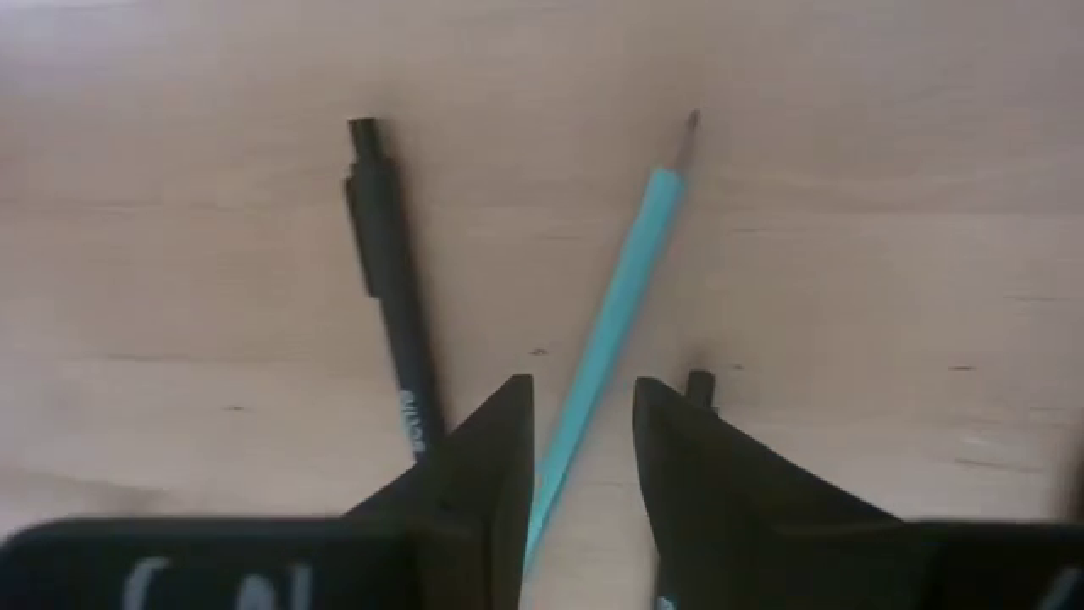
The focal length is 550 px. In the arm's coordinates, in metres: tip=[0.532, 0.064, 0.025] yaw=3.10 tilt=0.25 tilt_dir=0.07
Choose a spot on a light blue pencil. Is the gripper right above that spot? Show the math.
Light blue pencil: at (646, 239)
Where the gripper would land: (609, 346)
Offset right in the image ≈ 0.006 m
Offset up in the image ≈ 0.026 m
Image right, in the arm's axes = (cos(yaw), sin(yaw)) = (cos(3.10), sin(3.10)) = (-0.999, 0.042)
Image up, in the arm's axes = (-sin(yaw), cos(yaw)) = (-0.042, -0.999)
Move = offset right × image right + offset up × image up = 0.006 × (-0.999, 0.042) + 0.026 × (-0.042, -0.999) = (-0.007, -0.026) m
New position = tip + move = (0.532, 0.064) + (-0.007, -0.026) = (0.525, 0.038) m
Length of the move = √((-0.007)² + (-0.026)²) = 0.027 m
Lined up (within 0.02 m)? 0.027 ≥ 0.02, so no
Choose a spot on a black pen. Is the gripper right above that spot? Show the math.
Black pen: at (375, 197)
Where the gripper would land: (609, 346)
Offset right in the image ≈ -0.054 m
Offset up in the image ≈ 0.034 m
Image right, in the arm's axes = (cos(yaw), sin(yaw)) = (cos(3.10), sin(3.10)) = (-0.999, 0.042)
Image up, in the arm's axes = (-sin(yaw), cos(yaw)) = (-0.042, -0.999)
Move = offset right × image right + offset up × image up = -0.054 × (-0.999, 0.042) + 0.034 × (-0.042, -0.999) = (0.053, -0.036) m
New position = tip + move = (0.532, 0.064) + (0.053, -0.036) = (0.585, 0.028) m
Length of the move = √(0.053² + (-0.036)²) = 0.064 m
Lined up (within 0.02 m)? 0.064 ≥ 0.02, so no
